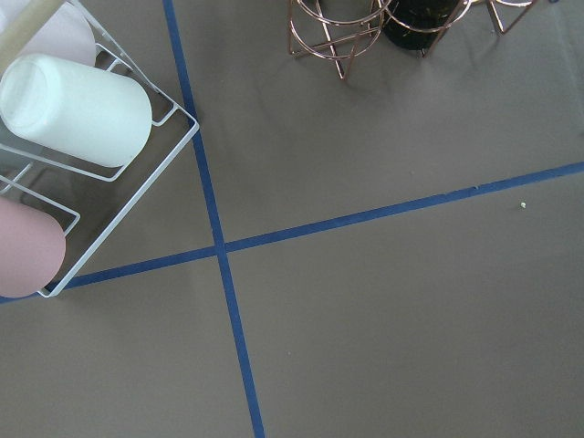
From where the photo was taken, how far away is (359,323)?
422mm

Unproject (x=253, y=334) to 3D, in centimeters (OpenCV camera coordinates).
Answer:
(-3.9, 11.2, 42.0)

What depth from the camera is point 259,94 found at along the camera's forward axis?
43.7cm

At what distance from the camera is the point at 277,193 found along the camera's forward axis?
43.0cm

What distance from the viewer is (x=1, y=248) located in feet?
1.003

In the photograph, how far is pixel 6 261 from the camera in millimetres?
314

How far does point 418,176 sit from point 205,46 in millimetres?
257

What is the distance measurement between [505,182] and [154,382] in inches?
15.93

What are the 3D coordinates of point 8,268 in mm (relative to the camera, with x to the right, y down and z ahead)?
(-213, 36, 318)

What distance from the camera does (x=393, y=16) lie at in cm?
39.4

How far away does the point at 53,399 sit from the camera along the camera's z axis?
1.353 feet

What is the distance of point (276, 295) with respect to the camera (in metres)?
0.423

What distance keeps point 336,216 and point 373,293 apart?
85 millimetres

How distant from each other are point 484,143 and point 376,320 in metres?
0.212

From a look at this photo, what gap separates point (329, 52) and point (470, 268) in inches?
10.37

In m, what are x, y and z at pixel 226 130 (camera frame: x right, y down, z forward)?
(-0.067, -0.093, 0.434)

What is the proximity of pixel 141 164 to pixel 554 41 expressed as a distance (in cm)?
44.8

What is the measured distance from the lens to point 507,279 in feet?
1.399
